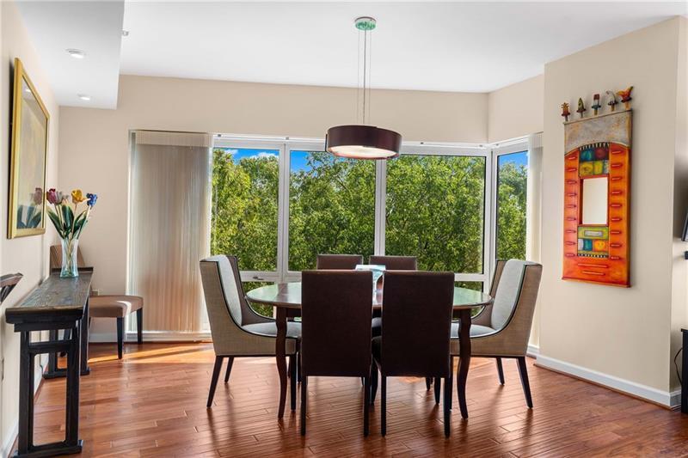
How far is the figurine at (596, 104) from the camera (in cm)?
370.0
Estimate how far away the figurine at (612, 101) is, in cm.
369.0
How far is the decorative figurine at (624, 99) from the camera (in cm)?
360.0
